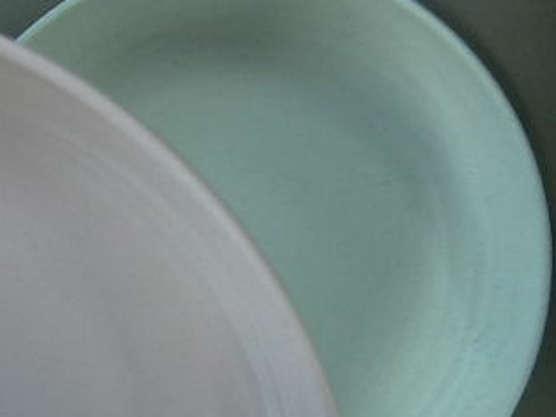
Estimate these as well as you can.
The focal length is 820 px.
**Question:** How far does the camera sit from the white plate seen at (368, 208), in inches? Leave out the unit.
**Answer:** 11.0

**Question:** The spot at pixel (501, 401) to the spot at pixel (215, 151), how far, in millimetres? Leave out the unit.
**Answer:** 126

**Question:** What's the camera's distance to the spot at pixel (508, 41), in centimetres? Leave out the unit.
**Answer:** 28.7

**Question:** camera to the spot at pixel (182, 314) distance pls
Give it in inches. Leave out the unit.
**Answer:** 6.5

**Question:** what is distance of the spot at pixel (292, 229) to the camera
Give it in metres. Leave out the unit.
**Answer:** 0.282

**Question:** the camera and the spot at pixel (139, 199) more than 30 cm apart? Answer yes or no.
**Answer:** No.

